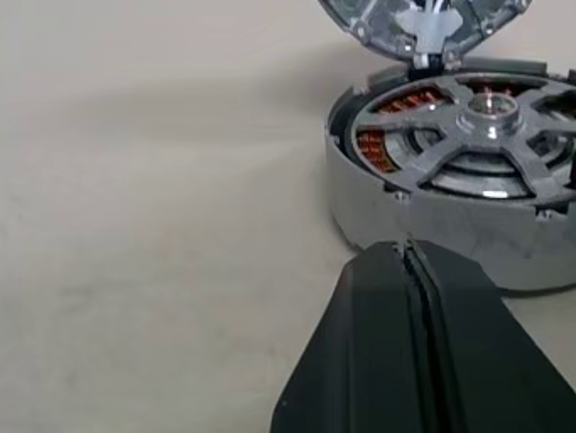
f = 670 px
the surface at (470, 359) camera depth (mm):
67
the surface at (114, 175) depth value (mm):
236
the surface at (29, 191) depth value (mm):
230
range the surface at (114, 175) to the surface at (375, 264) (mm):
166
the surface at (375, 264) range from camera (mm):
88
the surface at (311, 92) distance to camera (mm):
281
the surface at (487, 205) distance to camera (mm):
155
